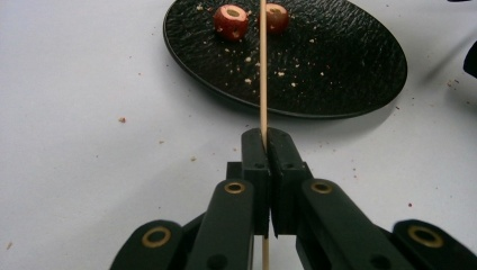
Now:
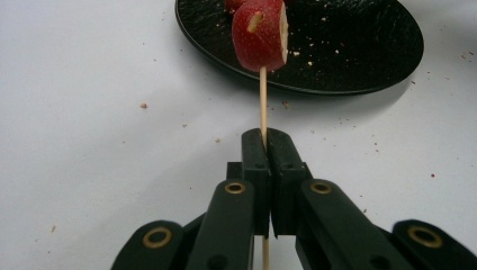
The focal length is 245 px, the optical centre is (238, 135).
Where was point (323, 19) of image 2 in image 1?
[311, 41]
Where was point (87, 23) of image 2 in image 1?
[77, 34]
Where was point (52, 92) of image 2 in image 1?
[31, 102]
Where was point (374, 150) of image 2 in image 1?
[352, 175]
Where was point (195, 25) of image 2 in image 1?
[181, 42]
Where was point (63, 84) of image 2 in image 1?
[44, 95]
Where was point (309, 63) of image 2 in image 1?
[293, 84]
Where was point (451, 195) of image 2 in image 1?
hidden
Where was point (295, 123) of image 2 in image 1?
hidden
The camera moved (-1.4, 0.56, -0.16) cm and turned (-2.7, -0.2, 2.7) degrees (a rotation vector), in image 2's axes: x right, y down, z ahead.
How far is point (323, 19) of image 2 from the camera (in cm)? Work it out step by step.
Match in image 1: (311, 41)
Lens distortion: small
With the camera's turn undone = (311, 41) rotated by (2.7, 0.2, -2.7) degrees = (309, 24)
Disparity in x = 309 - 323 = -14 px
Pixels from centre = 309 - 238 = 71 px
Depth = (focal length * move right - pixels from centre * move ahead) / disparity = (245 * (-1.4) - 71 * (-0.16)) / (-14) = (-343 - (-11.36)) / (-14) = -331.64 / (-14) = 23.7 cm
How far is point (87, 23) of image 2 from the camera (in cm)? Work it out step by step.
Match in image 1: (77, 34)
Lens distortion: small
With the camera's turn undone = (77, 34) rotated by (2.7, 0.2, -2.7) degrees = (70, 28)
Disparity in x = 70 - 87 = -17 px
Pixels from centre = 70 - 238 = -168 px
Depth = (focal length * move right - pixels from centre * move ahead) / disparity = (245 * (-1.4) - (-168) * (-0.16)) / (-17) = (-343 - 26.88) / (-17) = -369.88 / (-17) = 21.8 cm
